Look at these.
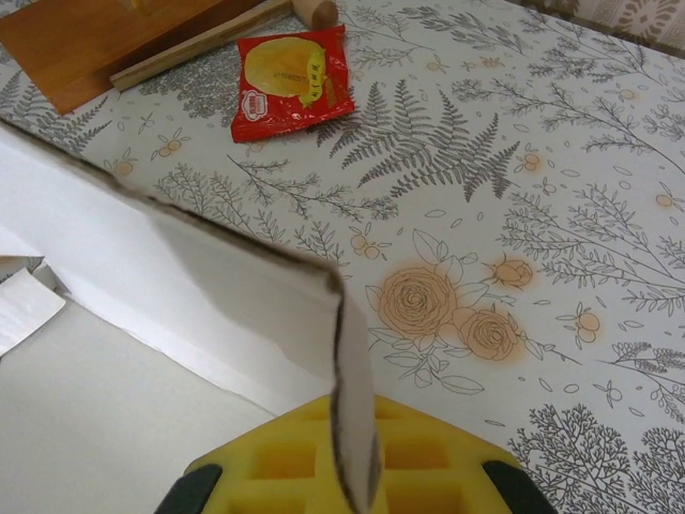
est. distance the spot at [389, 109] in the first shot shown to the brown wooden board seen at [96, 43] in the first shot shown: 233 millimeters
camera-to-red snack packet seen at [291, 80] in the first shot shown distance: 292 millimeters
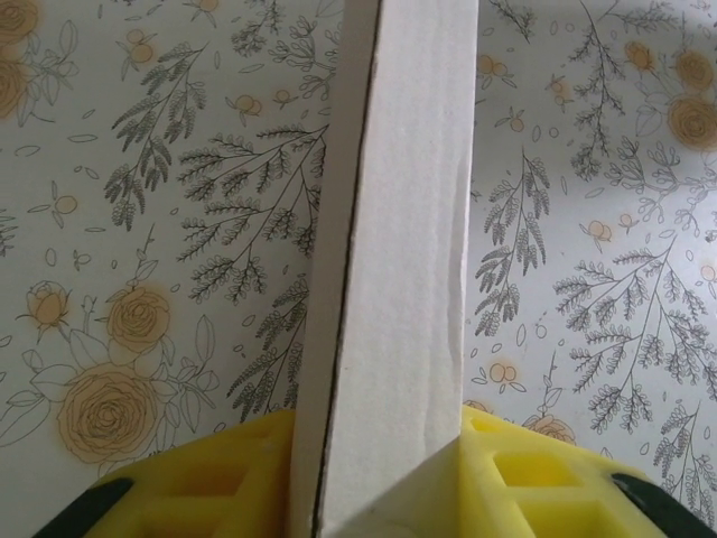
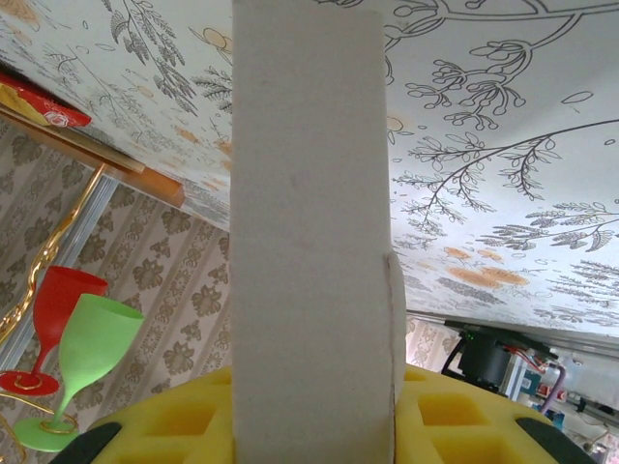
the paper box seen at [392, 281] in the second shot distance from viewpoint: 78 millimeters
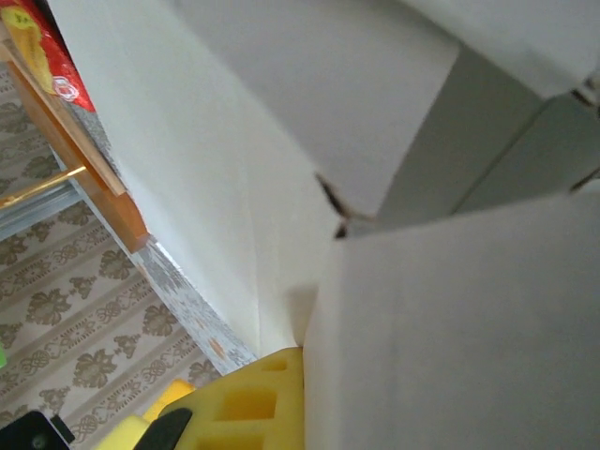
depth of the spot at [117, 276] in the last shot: 718 millimeters
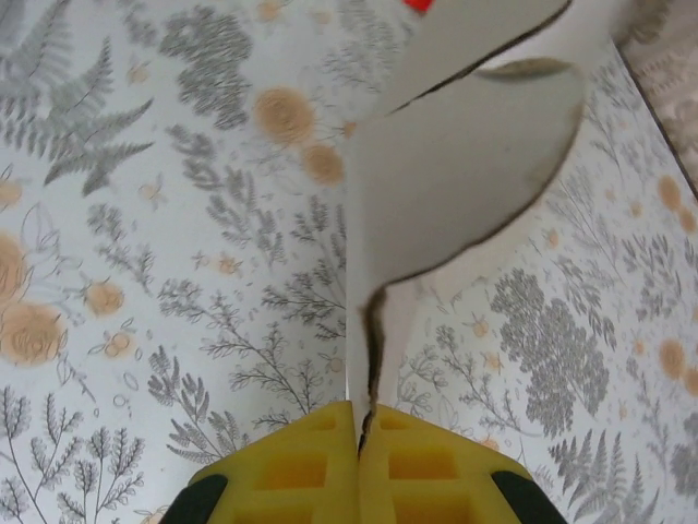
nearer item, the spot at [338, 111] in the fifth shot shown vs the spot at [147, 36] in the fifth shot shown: the spot at [147, 36] in the fifth shot shown
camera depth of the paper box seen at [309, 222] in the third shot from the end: 63 millimeters
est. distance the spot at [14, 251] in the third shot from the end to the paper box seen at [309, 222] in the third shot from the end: 842 millimeters
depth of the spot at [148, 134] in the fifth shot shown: 257 millimeters
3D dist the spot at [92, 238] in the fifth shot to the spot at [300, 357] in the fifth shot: 141 millimeters
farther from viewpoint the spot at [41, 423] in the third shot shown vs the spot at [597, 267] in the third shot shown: the spot at [41, 423] in the third shot shown
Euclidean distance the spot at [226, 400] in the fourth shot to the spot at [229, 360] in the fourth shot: 452 millimeters
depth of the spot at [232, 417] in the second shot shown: 190 millimeters
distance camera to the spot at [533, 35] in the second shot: 268 millimeters
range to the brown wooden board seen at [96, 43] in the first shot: 319 millimeters
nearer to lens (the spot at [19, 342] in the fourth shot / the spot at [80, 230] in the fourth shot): the spot at [19, 342] in the fourth shot
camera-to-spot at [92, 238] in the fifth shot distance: 237 millimeters
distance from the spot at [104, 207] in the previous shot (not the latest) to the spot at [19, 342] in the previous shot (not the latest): 416 millimeters
